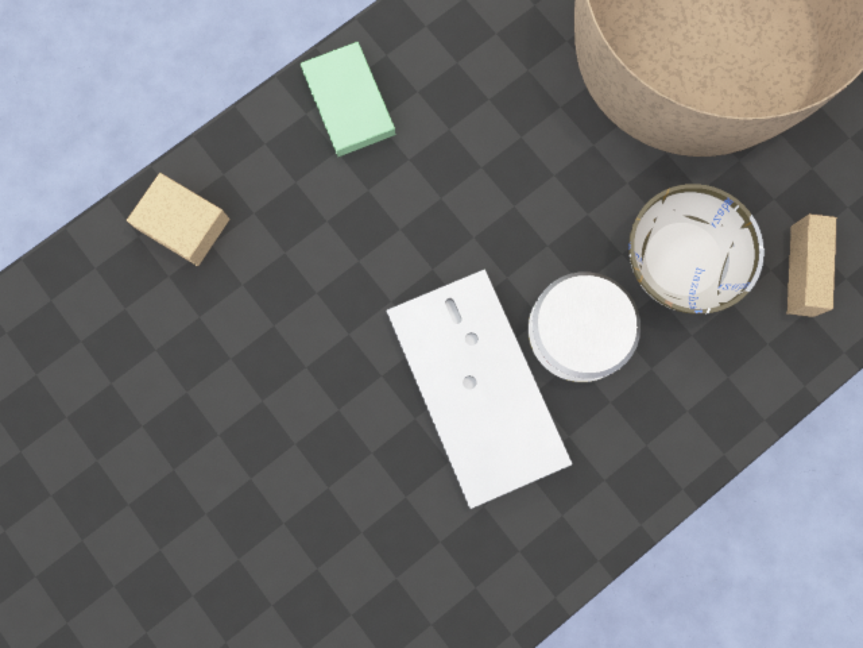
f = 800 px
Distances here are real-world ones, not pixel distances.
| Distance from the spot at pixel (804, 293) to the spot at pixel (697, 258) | 0.085 m |
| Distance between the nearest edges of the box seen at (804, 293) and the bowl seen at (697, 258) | 0.039 m |
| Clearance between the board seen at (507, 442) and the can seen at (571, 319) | 0.010 m |
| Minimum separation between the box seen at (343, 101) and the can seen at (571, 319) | 0.187 m |
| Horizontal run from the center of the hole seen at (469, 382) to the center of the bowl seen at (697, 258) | 0.205 m |
